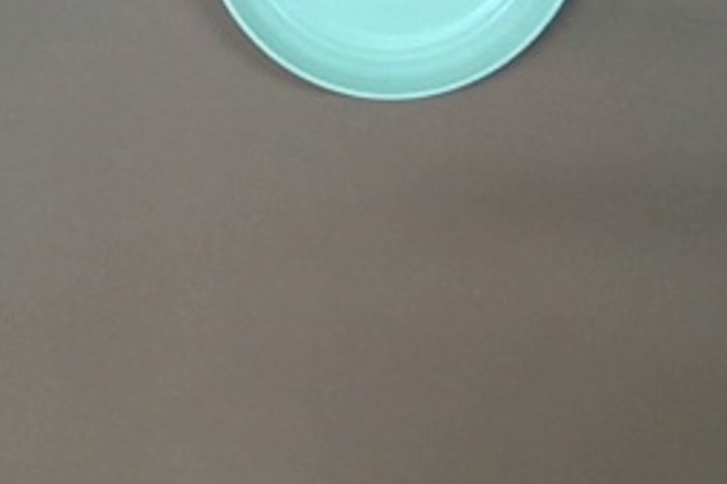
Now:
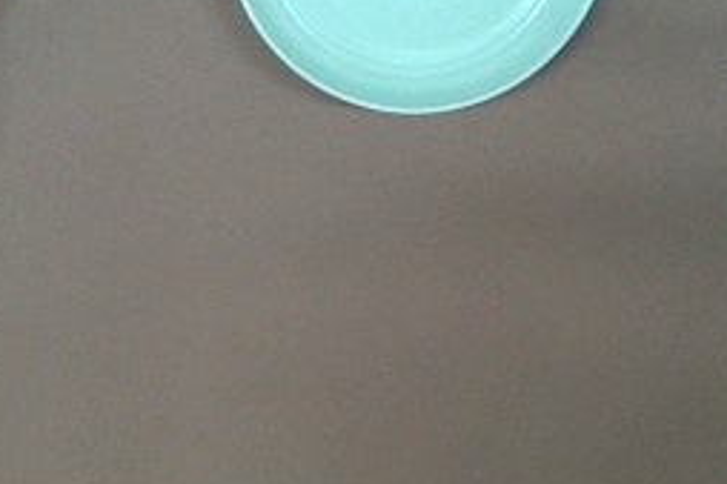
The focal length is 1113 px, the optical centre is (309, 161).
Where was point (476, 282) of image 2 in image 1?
[458, 269]
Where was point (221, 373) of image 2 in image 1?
[202, 363]
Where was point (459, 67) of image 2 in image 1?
[438, 52]
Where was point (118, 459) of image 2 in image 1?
[100, 450]
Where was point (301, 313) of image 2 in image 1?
[282, 302]
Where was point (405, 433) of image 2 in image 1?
[388, 423]
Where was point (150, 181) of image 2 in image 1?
[127, 170]
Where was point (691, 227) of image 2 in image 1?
[675, 213]
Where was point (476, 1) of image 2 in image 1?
out of view
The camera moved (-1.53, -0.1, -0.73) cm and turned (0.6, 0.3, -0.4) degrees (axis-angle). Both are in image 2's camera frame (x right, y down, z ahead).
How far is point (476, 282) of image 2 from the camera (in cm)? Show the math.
Match in image 1: (458, 269)
Lens distortion: small
Without the rotation = (458, 269) rotated by (-0.6, -0.3, 0.4) degrees = (451, 282)
Shift in x = 451 − 476 = -25 px
Pixels from centre = 451 − 309 = 142 px
Depth = (focal length × move right − pixels from centre × move ahead) ÷ shift = (1113 × (-1.53) − 142 × (-0.73)) ÷ (-25) = (-1702.89 − (-103.66)) ÷ (-25) = -1599.23 ÷ (-25) = 64.0 cm
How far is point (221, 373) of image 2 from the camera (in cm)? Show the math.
Match in image 1: (202, 363)
Lens distortion: small
Without the rotation = (202, 363) rotated by (-0.6, -0.3, 0.4) degrees = (194, 374)
Shift in x = 194 − 221 = -27 px
Pixels from centre = 194 − 309 = -115 px
Depth = (focal length × move right − pixels from centre × move ahead) ÷ shift = (1113 × (-1.53) − (-115) × (-0.73)) ÷ (-27) = (-1702.89 − 83.95) ÷ (-27) = -1786.84 ÷ (-27) = 66.2 cm
